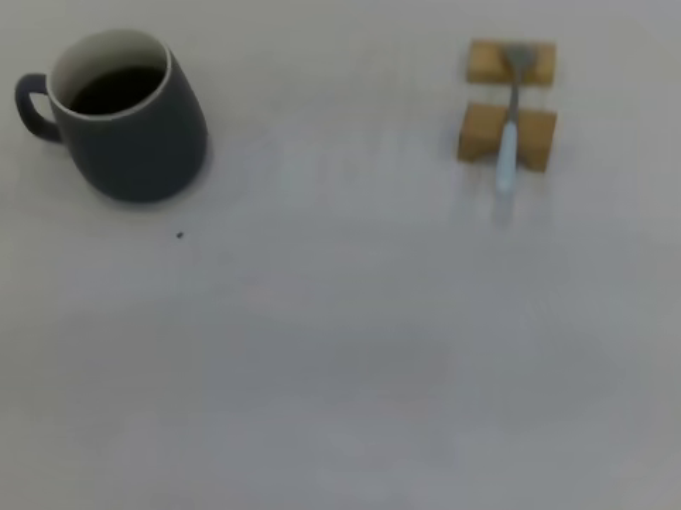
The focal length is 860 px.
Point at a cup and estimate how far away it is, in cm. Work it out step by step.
Pixel: (129, 123)
Edges: (70, 153), (185, 80)
Size in the image = √((185 - 70)² + (153 - 80)²) = 136 px
Physical size ≈ 8.8 cm
Distance = focal length × physical size / size in the image = 860 × 8.8 / 136 = 55.6 cm
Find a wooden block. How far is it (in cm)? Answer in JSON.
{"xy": [483, 120], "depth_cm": 58.2}
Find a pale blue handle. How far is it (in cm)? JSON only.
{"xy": [505, 175], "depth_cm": 55.0}
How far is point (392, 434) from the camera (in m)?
0.508
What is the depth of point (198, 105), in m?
0.595
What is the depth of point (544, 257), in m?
0.553
